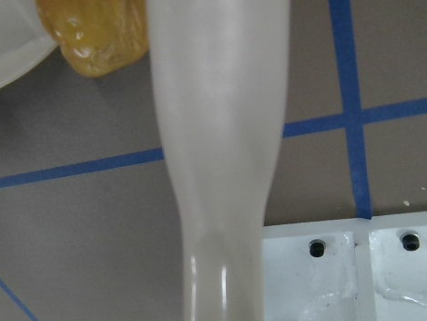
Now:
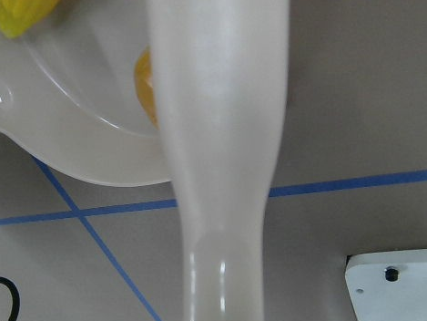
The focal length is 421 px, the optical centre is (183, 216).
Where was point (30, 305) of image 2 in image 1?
out of view
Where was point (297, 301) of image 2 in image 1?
[165, 293]
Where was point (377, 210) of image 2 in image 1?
hidden
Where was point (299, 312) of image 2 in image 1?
[171, 306]
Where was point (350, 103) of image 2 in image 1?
hidden
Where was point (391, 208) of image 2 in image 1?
hidden
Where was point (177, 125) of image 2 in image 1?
moved
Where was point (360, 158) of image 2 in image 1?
hidden
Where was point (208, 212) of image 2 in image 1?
moved
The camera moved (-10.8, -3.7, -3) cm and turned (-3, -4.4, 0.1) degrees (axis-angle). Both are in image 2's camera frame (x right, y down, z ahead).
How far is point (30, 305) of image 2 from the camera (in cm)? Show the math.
In image 1: out of view, so can't triangulate
Depth ≈ 68.0 cm
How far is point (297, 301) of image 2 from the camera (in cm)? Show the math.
In image 1: (165, 293)
Lens distortion: small
Corrected for the turn = (165, 293) rotated by (3, 4.4, -0.1) degrees = (197, 270)
Parallax in x = 197 − 297 = -100 px
Pixels from centre = 197 − 183 = 14 px
Depth = (focal length × move right − pixels from centre × move ahead) / parallax = (421 × (-10.8) − 14 × (-3)) / (-100) = (-4546.8 − (-42)) / (-100) = -4504.8 / (-100) = 45.0 cm
